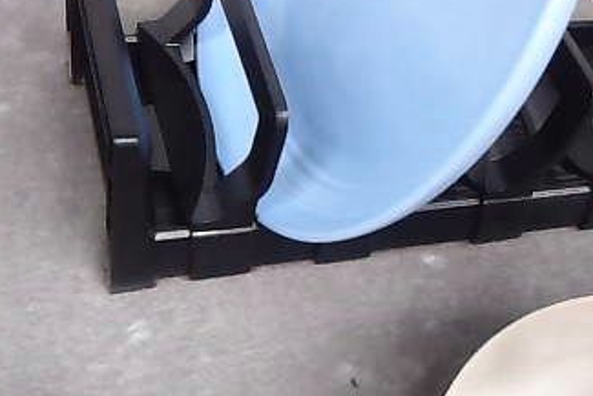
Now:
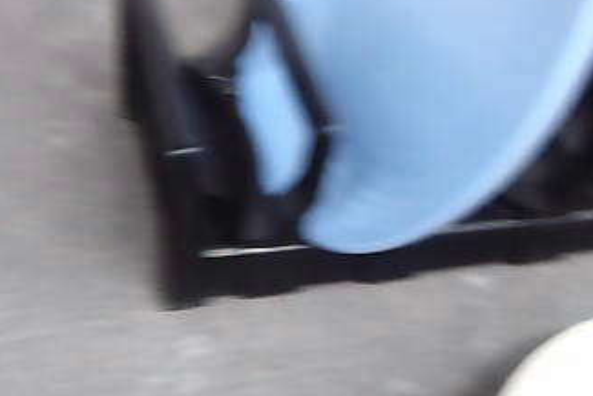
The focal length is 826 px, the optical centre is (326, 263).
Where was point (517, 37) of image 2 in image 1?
[472, 27]
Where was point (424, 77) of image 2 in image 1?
[380, 58]
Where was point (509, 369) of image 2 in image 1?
[460, 354]
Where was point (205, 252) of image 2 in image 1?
[157, 234]
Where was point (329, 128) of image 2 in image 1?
[284, 114]
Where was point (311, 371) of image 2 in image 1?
[260, 357]
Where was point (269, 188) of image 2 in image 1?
[225, 167]
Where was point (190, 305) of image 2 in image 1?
[139, 287]
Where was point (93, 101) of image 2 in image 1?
[42, 64]
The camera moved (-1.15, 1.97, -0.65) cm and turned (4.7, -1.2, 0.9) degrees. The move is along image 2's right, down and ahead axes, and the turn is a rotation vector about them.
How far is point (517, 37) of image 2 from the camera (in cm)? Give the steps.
In image 1: (472, 27)
Lens distortion: small
Without the rotation = (472, 27) rotated by (-4.7, 1.2, -0.9) degrees = (484, 96)
Parallax in y = 96 - 37 = 59 px
Pixels from centre = 96 - 263 = -167 px
Depth = (focal length * move down - pixels from centre * move ahead) / parallax = (826 * 1.97 - (-167) * (-0.65)) / 59 = (1627.22 - 108.55) / 59 = 1518.67 / 59 = 25.7 cm
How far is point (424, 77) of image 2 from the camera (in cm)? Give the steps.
In image 1: (380, 58)
Lens distortion: small
Without the rotation = (380, 58) rotated by (-4.7, 1.2, -0.9) degrees = (394, 127)
Parallax in y = 127 - 77 = 50 px
Pixels from centre = 127 - 263 = -136 px
Depth = (focal length * move down - pixels from centre * move ahead) / parallax = (826 * 1.97 - (-136) * (-0.65)) / 50 = (1627.22 - 88.4) / 50 = 1538.82 / 50 = 30.8 cm
